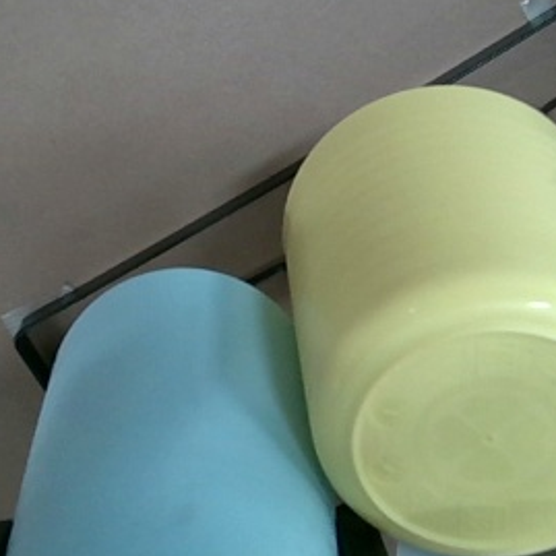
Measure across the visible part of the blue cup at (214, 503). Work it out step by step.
Real span ≈ 5.6 cm
Opposite edges: (19, 503), (333, 503)
Apparent span = 333 − 19 = 314 px
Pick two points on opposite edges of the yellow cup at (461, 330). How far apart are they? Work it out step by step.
Real span ≈ 9.7 cm
Opposite edges: (381, 99), (539, 550)
Apparent span = √((539 − 381)² + (550 − 99)²) = 478 px
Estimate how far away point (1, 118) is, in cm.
26.7
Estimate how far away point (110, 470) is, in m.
0.135
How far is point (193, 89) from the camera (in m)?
0.270
